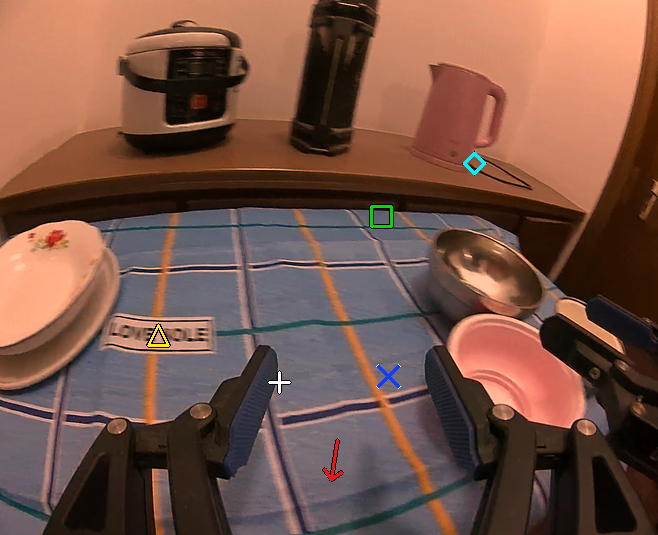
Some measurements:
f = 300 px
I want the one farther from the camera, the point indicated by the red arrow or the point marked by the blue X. The point marked by the blue X.
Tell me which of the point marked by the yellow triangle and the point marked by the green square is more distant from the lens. The point marked by the green square.
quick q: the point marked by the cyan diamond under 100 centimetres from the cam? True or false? True.
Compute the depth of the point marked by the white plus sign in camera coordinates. Around 19.6 centimetres.
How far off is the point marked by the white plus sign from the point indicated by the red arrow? Around 7.6 centimetres.
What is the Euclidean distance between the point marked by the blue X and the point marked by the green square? Around 26.8 centimetres.
